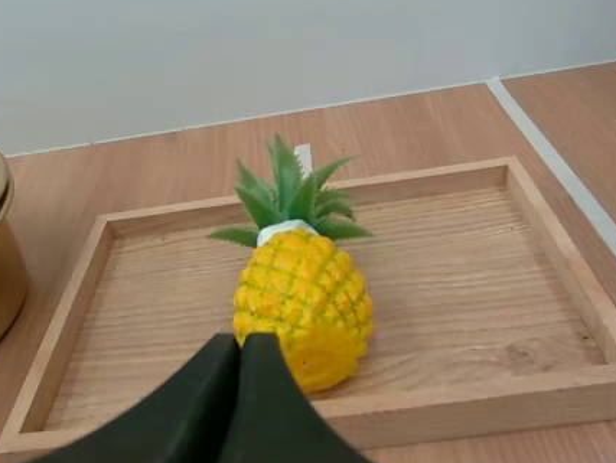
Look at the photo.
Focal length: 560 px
What's the 3D distance the tray at (476,403) to the spot at (430,248), in metres? Roughly is fine.
=> 0.10
What's the 3D distance the spot at (561,62) to the pineapple at (300,292), in metres? Roughly is fine.
=> 0.37
What's the 3D distance the spot at (264,134) to the spot at (380,433), in metres? Roughly is fine.
=> 0.29
